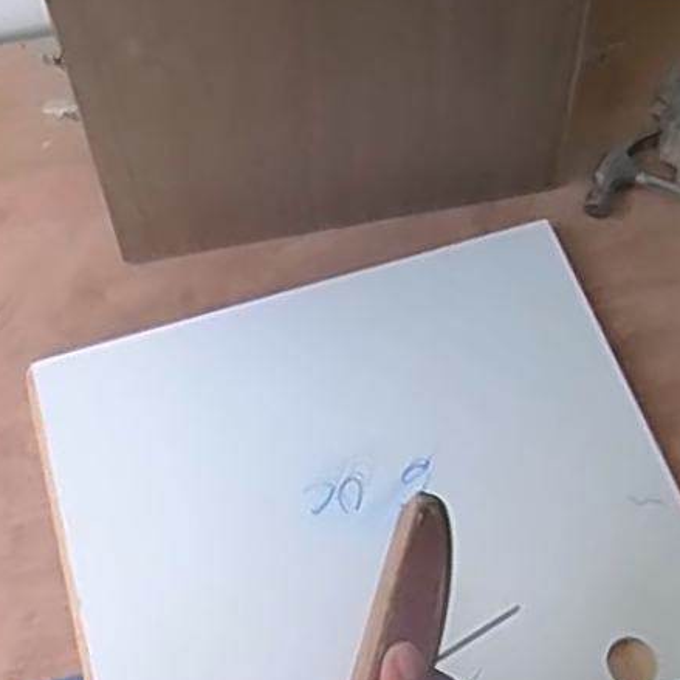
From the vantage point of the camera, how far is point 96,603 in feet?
2.386

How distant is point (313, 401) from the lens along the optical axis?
30.37 inches

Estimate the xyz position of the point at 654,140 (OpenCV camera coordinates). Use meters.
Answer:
(0.289, -0.184, 0.907)

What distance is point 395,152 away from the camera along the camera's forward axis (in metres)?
0.843

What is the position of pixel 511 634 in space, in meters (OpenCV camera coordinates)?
(0.125, 0.214, 0.711)

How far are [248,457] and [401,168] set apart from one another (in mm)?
290

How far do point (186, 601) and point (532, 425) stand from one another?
0.975 ft

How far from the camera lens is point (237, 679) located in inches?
27.66

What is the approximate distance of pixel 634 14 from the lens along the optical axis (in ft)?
3.233

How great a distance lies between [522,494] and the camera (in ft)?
2.457

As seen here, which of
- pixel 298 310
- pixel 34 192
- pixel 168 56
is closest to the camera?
pixel 168 56

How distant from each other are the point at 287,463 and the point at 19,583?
0.740 feet

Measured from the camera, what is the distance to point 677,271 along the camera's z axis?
0.855 m

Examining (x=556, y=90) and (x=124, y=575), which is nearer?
(x=124, y=575)

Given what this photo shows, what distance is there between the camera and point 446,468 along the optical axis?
75.9 centimetres

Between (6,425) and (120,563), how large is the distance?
15.4 cm

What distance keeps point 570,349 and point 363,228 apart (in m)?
0.219

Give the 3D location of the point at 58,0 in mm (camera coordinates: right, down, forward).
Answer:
(-194, -233, 659)

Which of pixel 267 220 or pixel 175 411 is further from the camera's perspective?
pixel 267 220

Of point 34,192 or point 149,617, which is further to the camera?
point 34,192

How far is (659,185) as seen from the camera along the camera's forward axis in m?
0.884

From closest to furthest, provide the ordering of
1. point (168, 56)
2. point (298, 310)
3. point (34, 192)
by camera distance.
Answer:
point (168, 56) → point (298, 310) → point (34, 192)

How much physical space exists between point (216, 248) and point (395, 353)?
20.3 cm
